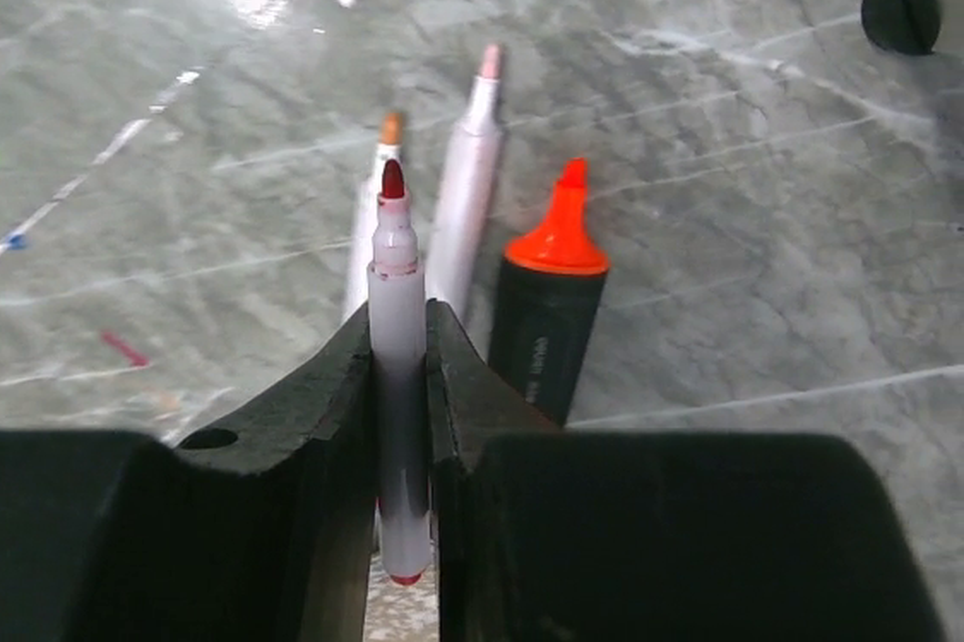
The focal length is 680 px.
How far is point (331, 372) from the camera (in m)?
0.101
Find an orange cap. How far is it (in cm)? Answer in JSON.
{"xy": [559, 245], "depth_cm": 16.9}
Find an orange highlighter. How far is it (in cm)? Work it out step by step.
Pixel: (550, 279)
Edges: (500, 272), (599, 300)
Span in the image = √((599 - 500)² + (300 - 272)²) = 103 px
Physical span ≈ 2.6 cm
Distance from the camera = focal length · physical span / span in the image = 680 · 2.6 / 103 = 17.2 cm
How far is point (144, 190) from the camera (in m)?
0.188
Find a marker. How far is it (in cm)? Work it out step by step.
Pixel: (468, 184)
Edges: (441, 175), (492, 184)
Span in the image = √((492 - 441)² + (184 - 175)²) = 52 px
Physical span ≈ 1.3 cm
Distance from the camera = focal length · physical span / span in the image = 680 · 1.3 / 52 = 17.0 cm
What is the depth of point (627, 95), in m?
0.166
